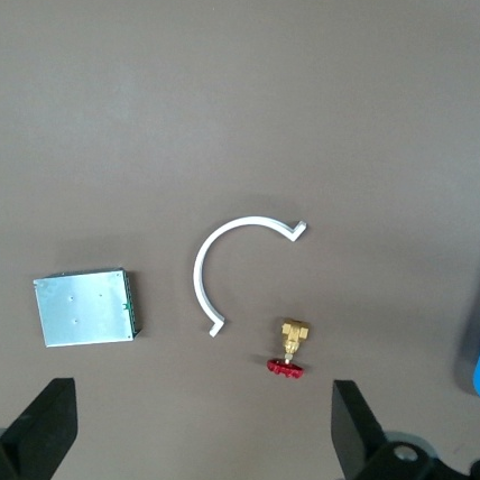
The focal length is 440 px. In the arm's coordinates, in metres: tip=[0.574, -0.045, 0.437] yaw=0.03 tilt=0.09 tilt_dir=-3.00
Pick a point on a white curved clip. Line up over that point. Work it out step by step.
White curved clip: pixel (254, 220)
Where the gripper would land: (252, 252)
Offset right in the picture ≈ 0.003 m
Offset up in the picture ≈ 0.046 m
Picture right, in the arm's axes = (cos(yaw), sin(yaw)) = (cos(0.03), sin(0.03)) = (1.000, 0.030)
Picture up, in the arm's axes = (-sin(yaw), cos(yaw)) = (-0.030, 1.000)
Move = offset right × picture right + offset up × picture up = 0.003 × (1.000, 0.030) + 0.046 × (-0.030, 1.000) = (0.002, 0.046) m
Target = tip + move = (0.574, -0.045) + (0.002, 0.046) = (0.576, 0.001) m
Length of the move = √(0.002² + 0.046²) = 0.046 m
Already lined up (within 0.02 m)? 0.046 ≥ 0.02, so no
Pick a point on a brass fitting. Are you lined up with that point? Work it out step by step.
Brass fitting: pixel (296, 330)
Where the gripper would land: (252, 252)
Offset right in the picture ≈ 0.059 m
Offset up in the picture ≈ -0.103 m
Picture right, in the arm's axes = (cos(yaw), sin(yaw)) = (cos(0.03), sin(0.03)) = (1.000, 0.030)
Picture up, in the arm's axes = (-sin(yaw), cos(yaw)) = (-0.030, 1.000)
Move = offset right × picture right + offset up × picture up = 0.059 × (1.000, 0.030) + (-0.103) × (-0.030, 1.000) = (0.062, -0.101) m
Target = tip + move = (0.574, -0.045) + (0.062, -0.101) = (0.636, -0.146) m
Length of the move = √(0.062² + (-0.101)²) = 0.119 m
Lined up (within 0.02 m)? 0.119 ≥ 0.02, so no
